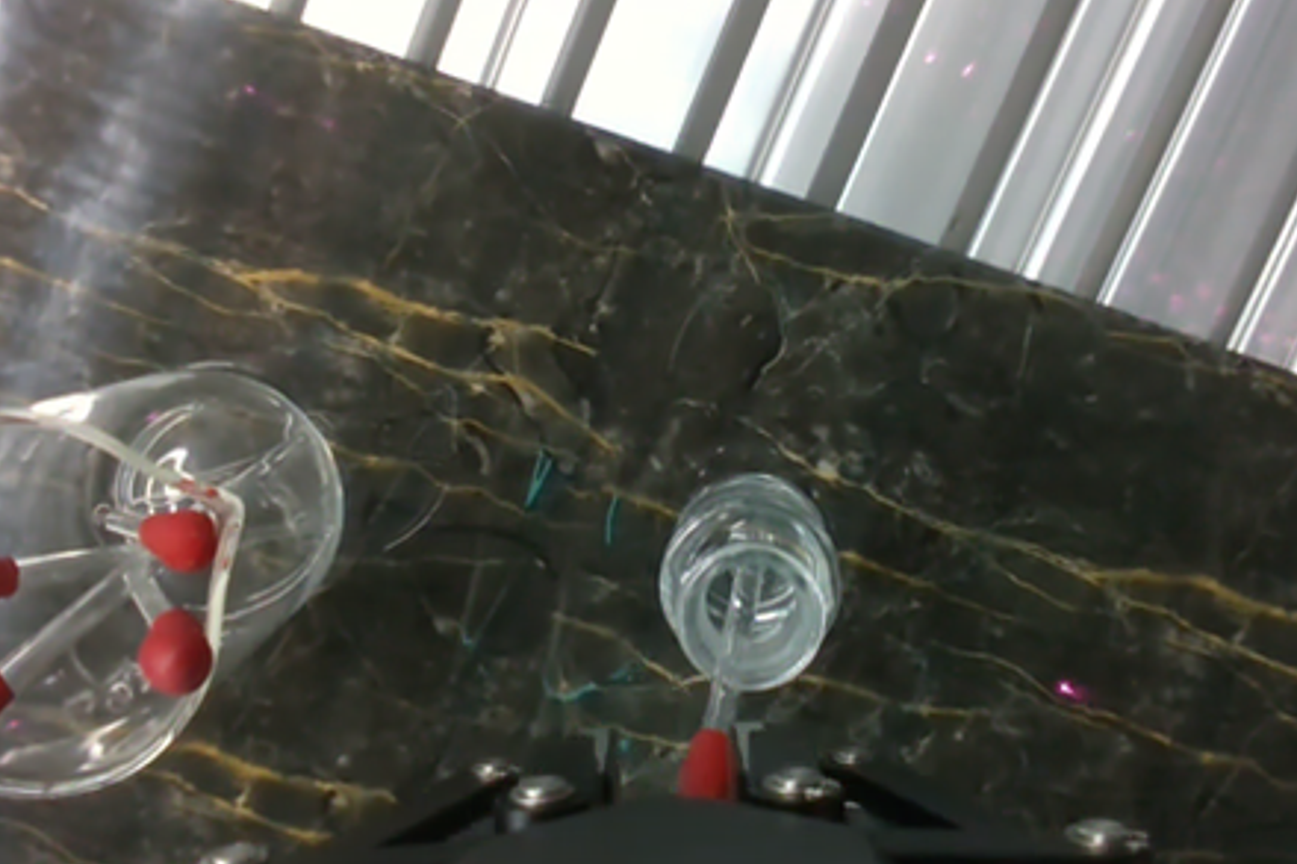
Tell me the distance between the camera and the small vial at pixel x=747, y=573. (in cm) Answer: 32.7
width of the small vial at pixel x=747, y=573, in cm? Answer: 4.3
